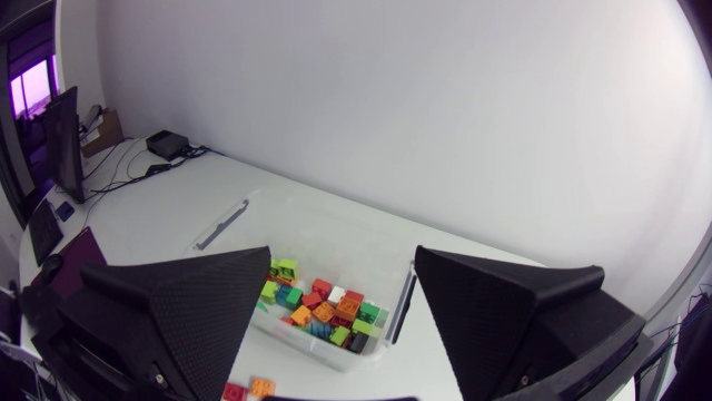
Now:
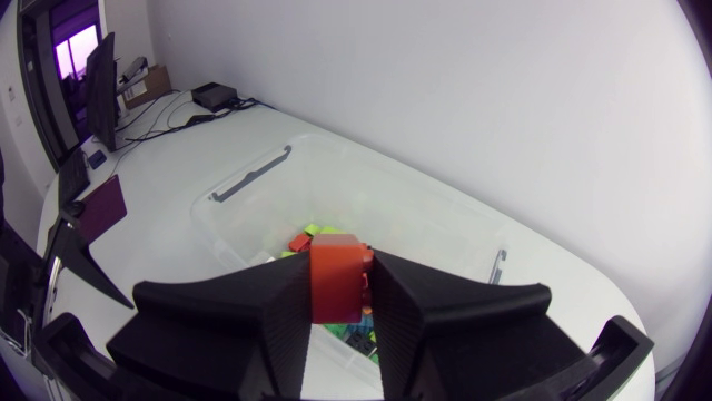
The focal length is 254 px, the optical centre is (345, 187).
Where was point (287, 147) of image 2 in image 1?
[245, 201]
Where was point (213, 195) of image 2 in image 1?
[196, 245]
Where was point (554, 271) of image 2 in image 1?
hidden
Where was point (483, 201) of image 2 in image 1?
[415, 219]
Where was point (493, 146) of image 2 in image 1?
[416, 174]
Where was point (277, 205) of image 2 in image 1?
[243, 247]
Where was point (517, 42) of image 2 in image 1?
[430, 85]
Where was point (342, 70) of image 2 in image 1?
[282, 120]
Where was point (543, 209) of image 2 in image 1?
[469, 219]
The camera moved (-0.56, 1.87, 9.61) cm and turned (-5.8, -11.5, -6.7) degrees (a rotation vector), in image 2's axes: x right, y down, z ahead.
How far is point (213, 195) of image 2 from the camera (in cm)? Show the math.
In image 1: (196, 245)
Lens distortion: too large to triangulate
Depth by eye ≈ 24.6 cm
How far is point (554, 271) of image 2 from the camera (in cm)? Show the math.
In image 1: hidden, so can't triangulate
Depth by eye ≈ 34.7 cm
